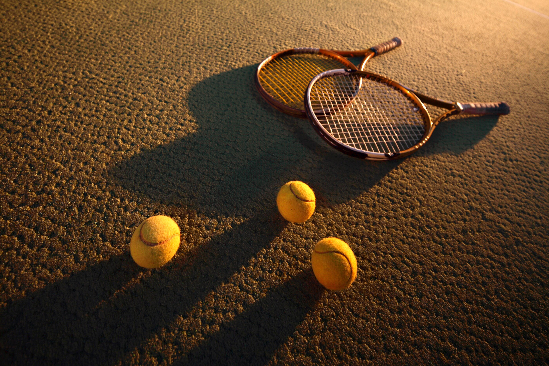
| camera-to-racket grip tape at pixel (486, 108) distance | 25.7 in |
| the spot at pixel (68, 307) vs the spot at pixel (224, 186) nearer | the spot at pixel (68, 307) |
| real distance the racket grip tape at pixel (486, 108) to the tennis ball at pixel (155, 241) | 26.7 in |
